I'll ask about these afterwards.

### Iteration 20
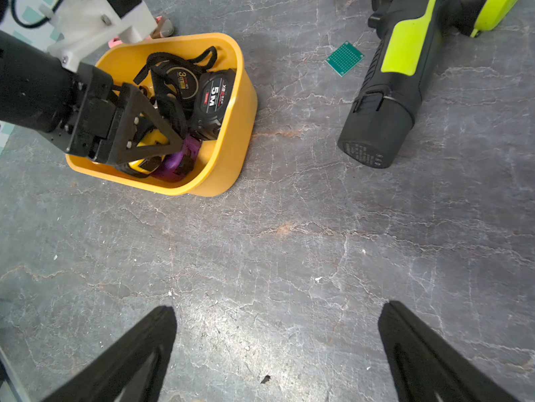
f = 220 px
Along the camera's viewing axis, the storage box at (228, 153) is 22.3 cm out.
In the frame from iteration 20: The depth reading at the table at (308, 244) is 22.0 cm.
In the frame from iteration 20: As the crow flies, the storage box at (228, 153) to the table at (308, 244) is 11.5 cm.

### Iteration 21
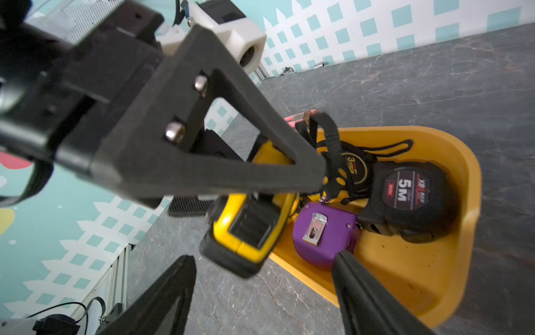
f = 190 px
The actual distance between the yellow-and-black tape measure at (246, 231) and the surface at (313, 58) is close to 57.2 cm.
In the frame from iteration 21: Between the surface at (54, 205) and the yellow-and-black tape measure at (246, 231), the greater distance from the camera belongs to the surface at (54, 205).
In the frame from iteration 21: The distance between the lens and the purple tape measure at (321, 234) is 21.0 cm.
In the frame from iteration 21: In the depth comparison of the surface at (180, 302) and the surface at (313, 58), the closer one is the surface at (180, 302).
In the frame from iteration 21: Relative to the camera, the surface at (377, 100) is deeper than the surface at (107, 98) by 25.3 cm.
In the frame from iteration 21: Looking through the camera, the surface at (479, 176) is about 13.0 cm away.
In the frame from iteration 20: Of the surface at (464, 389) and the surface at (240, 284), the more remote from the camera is the surface at (240, 284).
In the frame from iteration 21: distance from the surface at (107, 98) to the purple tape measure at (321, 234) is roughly 21.1 cm
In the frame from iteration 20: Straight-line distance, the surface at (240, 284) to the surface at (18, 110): 22.3 cm.
